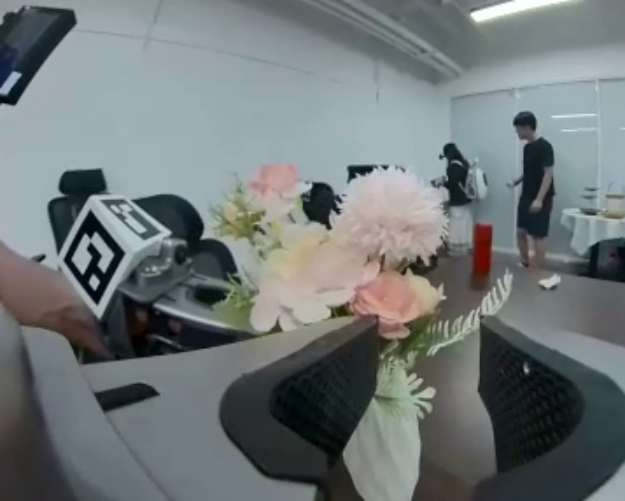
Prompt: Camera distance of the person at <534, 181>? Tell me briefly.
Response: Looks like 1.82 metres.

Prompt: camera distance: pixel <611, 218> less than pixel <217, 291>? Answer yes or no.
Response: no

Prompt: distance camera pixel <226, 74>
Answer in a sentence.
Response: That's 2.09 metres.

Prompt: Pixel <436, 218> or pixel <210, 107>: which one is farther away from the camera? Answer in a sentence.
Response: I'd go with pixel <210, 107>.

Prompt: Compute the norm of the vector from the person at <534, 181> to pixel <217, 291>. Answer in a sentence.
Response: It comes to 2.72 metres.

